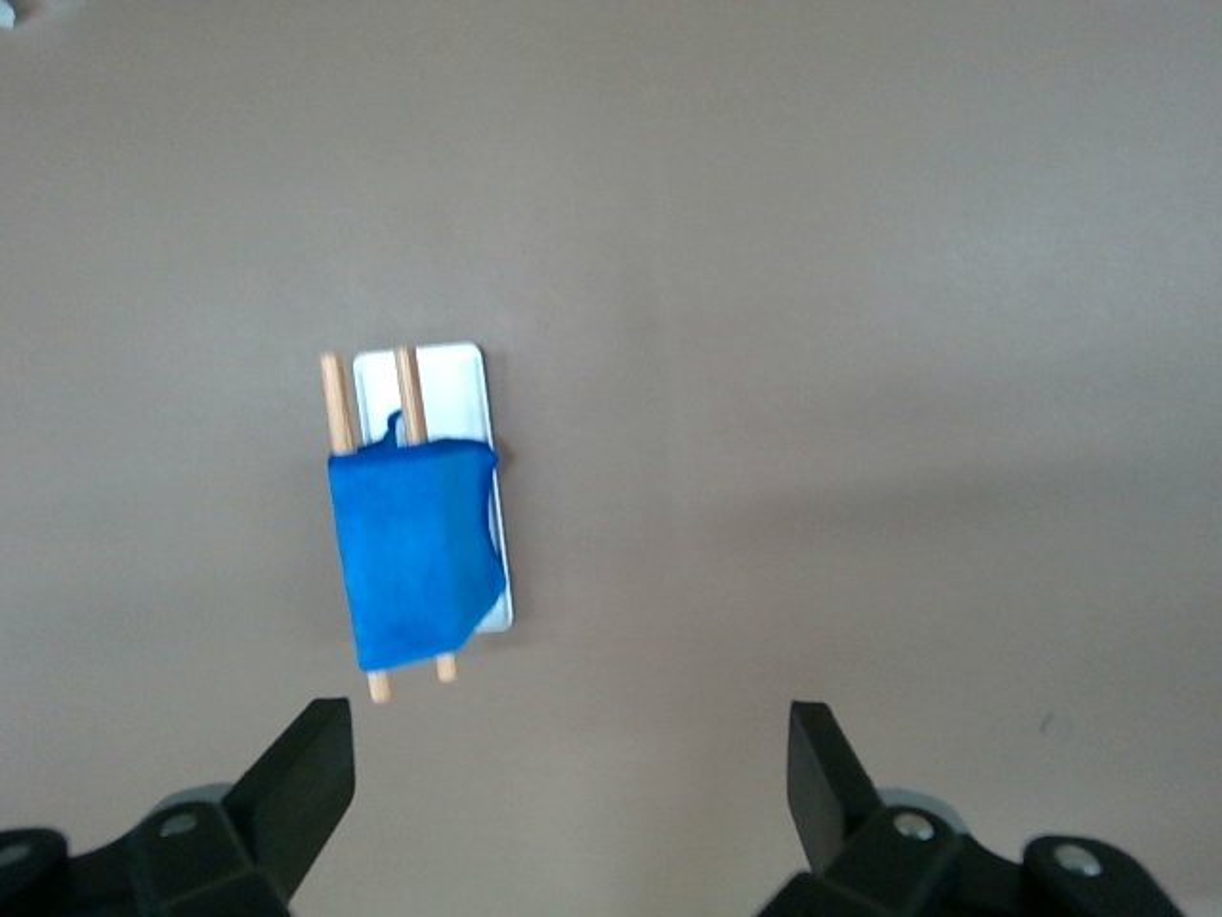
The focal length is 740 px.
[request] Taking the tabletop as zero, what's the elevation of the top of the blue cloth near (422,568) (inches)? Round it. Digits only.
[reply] 5
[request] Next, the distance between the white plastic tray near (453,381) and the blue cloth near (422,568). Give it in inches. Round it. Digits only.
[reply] 7
